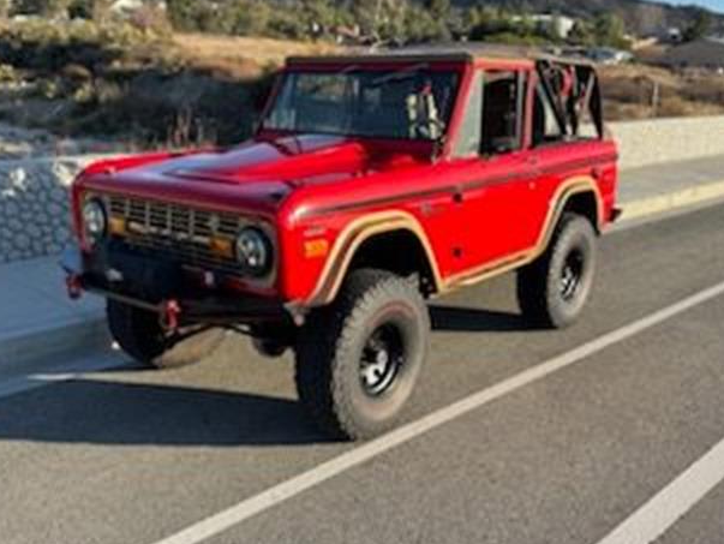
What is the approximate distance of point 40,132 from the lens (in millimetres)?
33556

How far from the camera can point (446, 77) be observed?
5.87 metres

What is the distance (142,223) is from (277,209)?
102cm

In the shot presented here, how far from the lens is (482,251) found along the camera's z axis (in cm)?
594

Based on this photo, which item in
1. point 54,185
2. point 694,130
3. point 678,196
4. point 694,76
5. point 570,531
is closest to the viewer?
point 570,531

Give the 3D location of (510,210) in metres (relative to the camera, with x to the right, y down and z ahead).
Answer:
(0.93, -0.38, 6.19)

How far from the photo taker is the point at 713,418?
18.0ft

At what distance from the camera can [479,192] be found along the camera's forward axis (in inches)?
228

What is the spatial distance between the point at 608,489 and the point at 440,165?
2018 mm

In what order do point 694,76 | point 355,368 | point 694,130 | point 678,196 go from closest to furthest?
point 355,368 → point 678,196 → point 694,130 → point 694,76

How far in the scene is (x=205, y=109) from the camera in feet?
115

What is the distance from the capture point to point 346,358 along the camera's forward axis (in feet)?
15.8

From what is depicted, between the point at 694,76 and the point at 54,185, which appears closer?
the point at 54,185

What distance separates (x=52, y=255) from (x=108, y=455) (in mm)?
3630

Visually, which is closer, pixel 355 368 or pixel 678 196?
pixel 355 368

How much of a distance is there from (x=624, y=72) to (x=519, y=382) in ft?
151

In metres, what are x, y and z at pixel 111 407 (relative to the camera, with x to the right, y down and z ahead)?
(-1.37, 0.74, 5.39)

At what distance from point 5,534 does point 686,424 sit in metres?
3.49

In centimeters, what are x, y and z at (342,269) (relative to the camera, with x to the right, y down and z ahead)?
(-9, -1, 482)

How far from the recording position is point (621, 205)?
12328 millimetres

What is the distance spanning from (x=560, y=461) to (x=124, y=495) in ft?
6.79

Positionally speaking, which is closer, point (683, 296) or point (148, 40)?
point (683, 296)

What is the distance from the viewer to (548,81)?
6.81m
